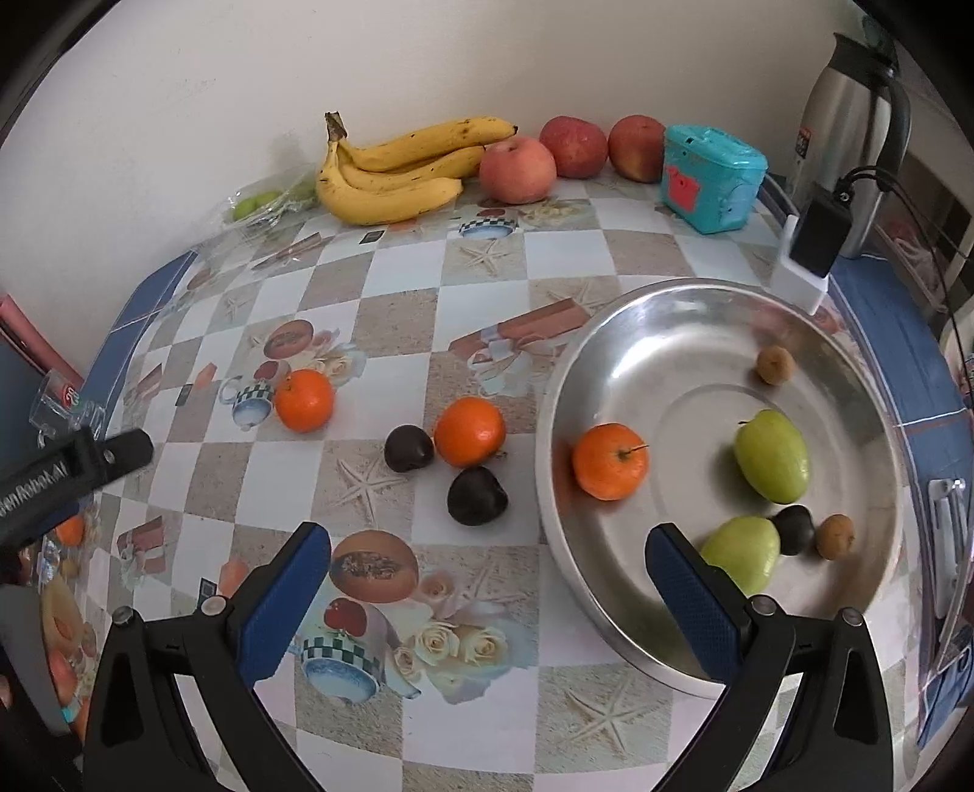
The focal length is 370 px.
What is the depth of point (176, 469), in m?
0.237
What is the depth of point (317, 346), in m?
0.266
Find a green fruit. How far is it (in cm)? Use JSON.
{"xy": [746, 546], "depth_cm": 12.6}
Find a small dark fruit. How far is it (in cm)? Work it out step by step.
Pixel: (475, 499)
Edges: (449, 514), (498, 482)
Apparent size = sqrt((498 - 449)^2 + (514 - 482)^2) = 59 px
True size: about 2.8 cm
Depth = focal length * true size / apparent size = 370 * 2.8 / 59 = 17.6 cm
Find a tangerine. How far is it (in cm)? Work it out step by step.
Pixel: (472, 430)
Edges: (439, 453), (498, 409)
Apparent size = sqrt((498 - 439)^2 + (453 - 409)^2) = 74 px
True size: about 3.6 cm
Depth = focal length * true size / apparent size = 370 * 3.6 / 74 = 18.0 cm
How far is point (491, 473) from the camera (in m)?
0.197
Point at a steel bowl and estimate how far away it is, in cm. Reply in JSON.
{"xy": [664, 361], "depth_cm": 20.8}
